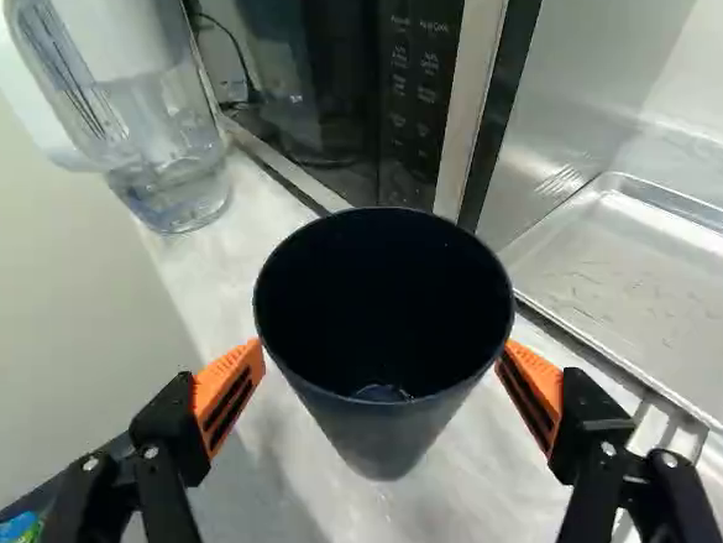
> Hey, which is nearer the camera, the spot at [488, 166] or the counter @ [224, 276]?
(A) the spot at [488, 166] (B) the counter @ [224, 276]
(A)
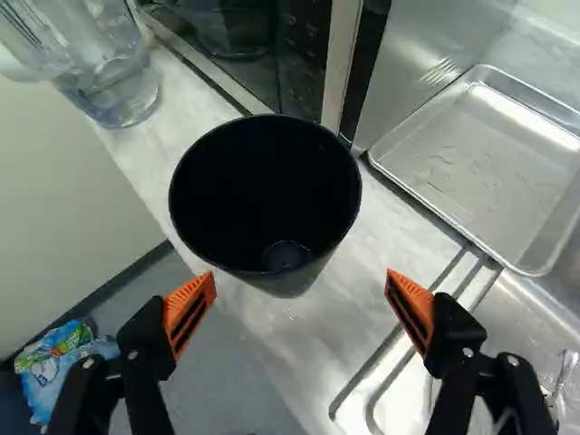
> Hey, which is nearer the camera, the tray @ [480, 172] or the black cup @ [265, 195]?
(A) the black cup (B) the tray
(A)
